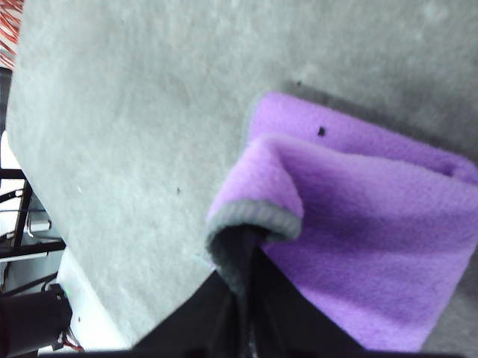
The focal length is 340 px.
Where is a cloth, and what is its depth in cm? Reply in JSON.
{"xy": [377, 205], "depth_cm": 12.0}
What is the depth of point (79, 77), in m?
0.38
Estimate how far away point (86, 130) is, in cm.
36.4
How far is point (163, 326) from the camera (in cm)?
7.4
